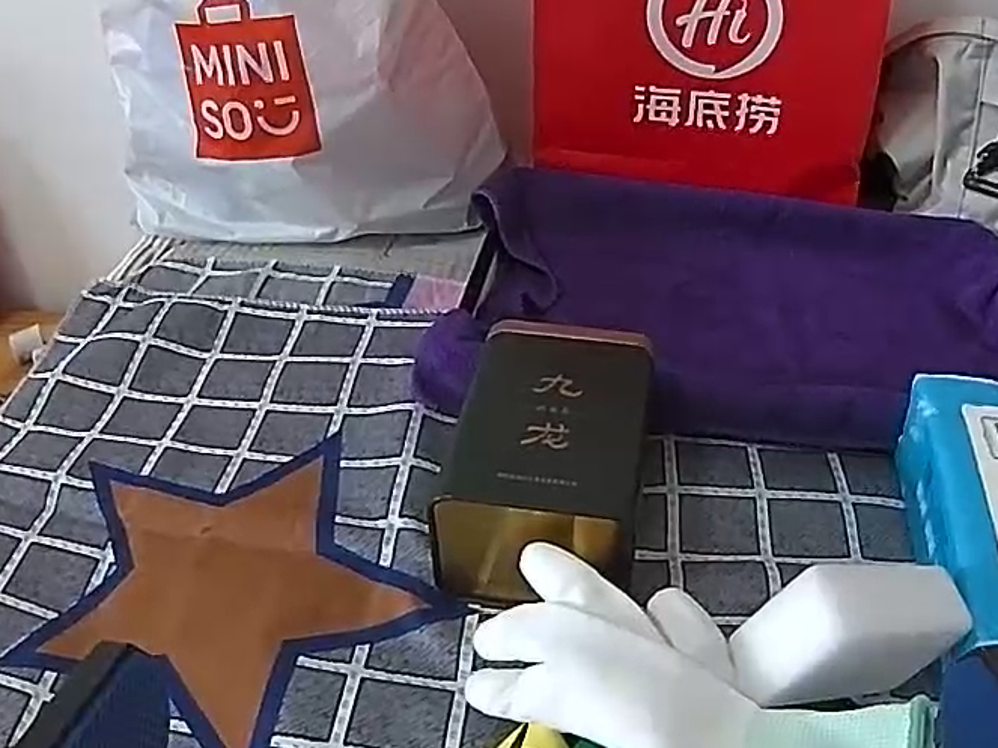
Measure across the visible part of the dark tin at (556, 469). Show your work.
Physical span ≈ 7.7 cm
Endpoints: (445, 457), (639, 479)
Apparent span = √((639 − 445)² + (479 − 457)²) = 195 px
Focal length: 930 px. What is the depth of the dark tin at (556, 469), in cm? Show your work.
Distance = focal length × physical span / apparent span = 930 × 7.7 / 195 = 36.7 cm
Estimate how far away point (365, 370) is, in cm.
49.6
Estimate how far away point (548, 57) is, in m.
0.57
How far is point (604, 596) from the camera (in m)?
0.31
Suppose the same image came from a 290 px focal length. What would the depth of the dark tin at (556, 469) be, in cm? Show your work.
Distance = focal length × physical span / apparent span = 290 × 7.7 / 195 = 11.5 cm
